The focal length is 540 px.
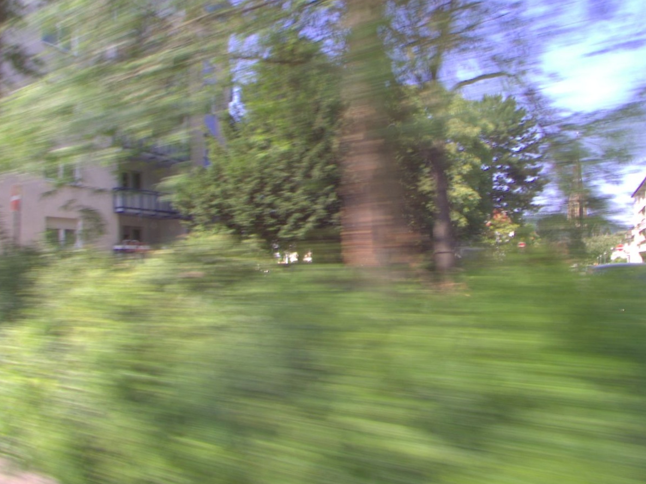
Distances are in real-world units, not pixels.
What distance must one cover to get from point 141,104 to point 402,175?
2.24 metres

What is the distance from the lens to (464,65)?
5.09 feet

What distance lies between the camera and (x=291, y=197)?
22.5 metres

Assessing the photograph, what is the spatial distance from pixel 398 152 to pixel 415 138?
2.40 metres

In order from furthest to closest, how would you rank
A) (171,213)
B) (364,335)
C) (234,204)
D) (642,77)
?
(171,213) → (234,204) → (364,335) → (642,77)

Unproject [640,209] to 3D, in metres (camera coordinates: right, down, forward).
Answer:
(1.02, -0.10, 1.68)

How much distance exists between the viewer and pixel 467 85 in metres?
1.78

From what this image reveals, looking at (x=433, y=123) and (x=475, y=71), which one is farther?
(x=433, y=123)

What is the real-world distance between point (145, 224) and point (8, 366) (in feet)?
83.2

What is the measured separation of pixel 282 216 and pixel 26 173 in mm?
17919

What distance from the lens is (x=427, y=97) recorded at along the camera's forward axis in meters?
2.09

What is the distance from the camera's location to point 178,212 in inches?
1118

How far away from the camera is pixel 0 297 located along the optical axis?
19.8 feet

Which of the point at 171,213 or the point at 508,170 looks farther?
the point at 171,213

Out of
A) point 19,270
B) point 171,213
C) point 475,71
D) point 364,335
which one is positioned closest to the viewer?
point 475,71

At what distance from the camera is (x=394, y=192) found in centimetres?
448

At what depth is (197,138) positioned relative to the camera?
18.6 feet

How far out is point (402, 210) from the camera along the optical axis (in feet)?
14.8

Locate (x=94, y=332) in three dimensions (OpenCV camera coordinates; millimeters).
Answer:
(-1596, 611, 3803)

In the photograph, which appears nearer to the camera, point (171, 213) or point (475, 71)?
point (475, 71)

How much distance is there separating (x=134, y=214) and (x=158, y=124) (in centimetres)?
2477

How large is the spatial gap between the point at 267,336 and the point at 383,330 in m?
0.63

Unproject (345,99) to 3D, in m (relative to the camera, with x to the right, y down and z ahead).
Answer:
(0.08, -0.50, 1.98)
